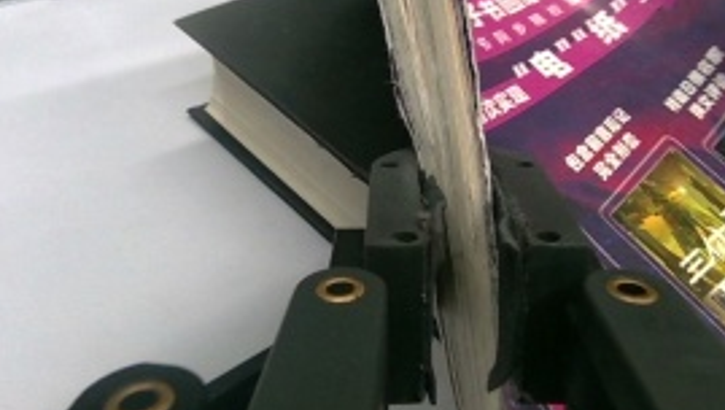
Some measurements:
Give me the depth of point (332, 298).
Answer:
Approx. 6.9 cm.
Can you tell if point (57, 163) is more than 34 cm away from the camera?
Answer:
No.
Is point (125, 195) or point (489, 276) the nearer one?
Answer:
Point (489, 276).
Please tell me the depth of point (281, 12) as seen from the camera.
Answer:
Approx. 18.3 cm.
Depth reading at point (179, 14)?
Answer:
Approx. 23.7 cm.
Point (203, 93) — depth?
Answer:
Approx. 21.0 cm.
